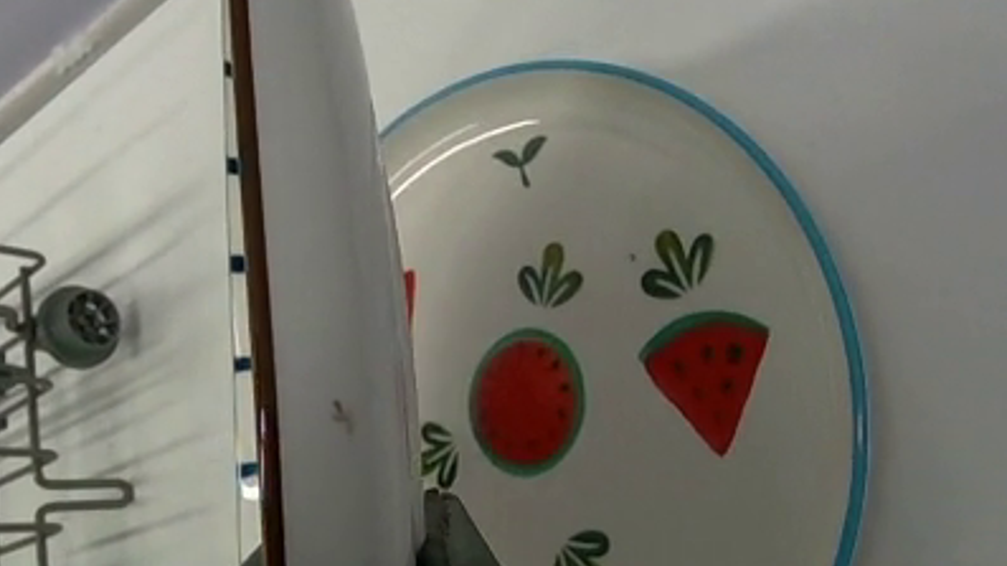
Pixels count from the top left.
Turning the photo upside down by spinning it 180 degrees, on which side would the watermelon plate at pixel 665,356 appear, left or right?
left
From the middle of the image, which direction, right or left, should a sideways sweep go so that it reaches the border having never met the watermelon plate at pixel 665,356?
left
